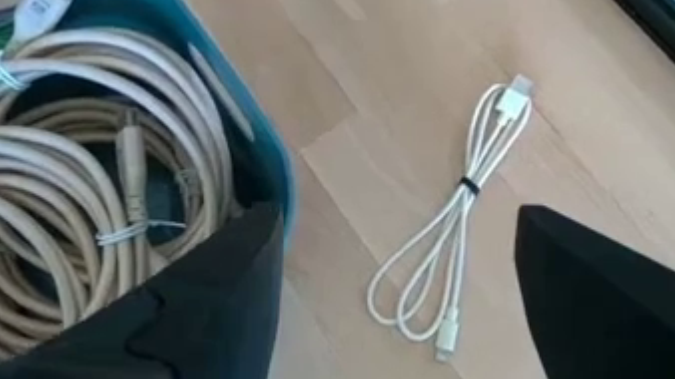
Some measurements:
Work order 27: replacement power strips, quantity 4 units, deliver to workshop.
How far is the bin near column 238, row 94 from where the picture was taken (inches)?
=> 11.6
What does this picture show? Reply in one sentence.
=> A bundled white cable lies on a light wooden surface beside a blue container of coiled cables, with dark gripper fingers at the bottom and right.
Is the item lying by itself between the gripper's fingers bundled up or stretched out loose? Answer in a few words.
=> Bundled up
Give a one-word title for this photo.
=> Cables
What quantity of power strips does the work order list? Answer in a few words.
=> 4 units
